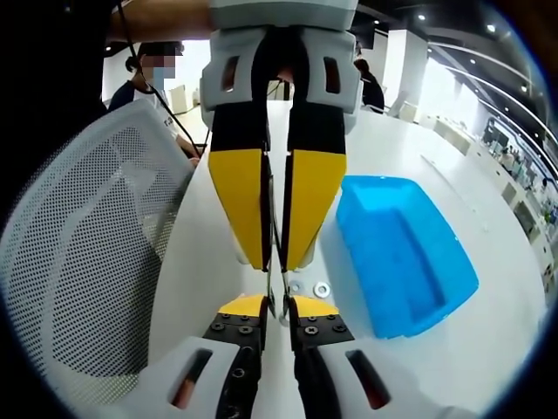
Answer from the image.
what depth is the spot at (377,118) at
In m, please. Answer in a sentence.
In this image, the depth of the spot at (377,118) is roughly 0.649 m.
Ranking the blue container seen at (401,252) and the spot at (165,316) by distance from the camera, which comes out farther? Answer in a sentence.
In this photo, of the blue container seen at (401,252) and the spot at (165,316), the more distant one is the blue container seen at (401,252).
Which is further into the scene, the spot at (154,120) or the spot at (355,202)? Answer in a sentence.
Between the spot at (154,120) and the spot at (355,202), the greater distance from the camera belongs to the spot at (154,120).
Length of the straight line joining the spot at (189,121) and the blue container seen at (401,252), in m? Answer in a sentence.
The 3D distance between the spot at (189,121) and the blue container seen at (401,252) comes to 3.534 m.
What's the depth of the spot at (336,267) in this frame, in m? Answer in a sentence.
Relative to the camera, the spot at (336,267) sits at a depth of 0.171 m.
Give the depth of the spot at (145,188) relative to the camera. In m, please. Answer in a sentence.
The depth of the spot at (145,188) is 0.194 m.
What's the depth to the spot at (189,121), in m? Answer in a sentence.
The spot at (189,121) has a depth from the camera of 2.725 m.
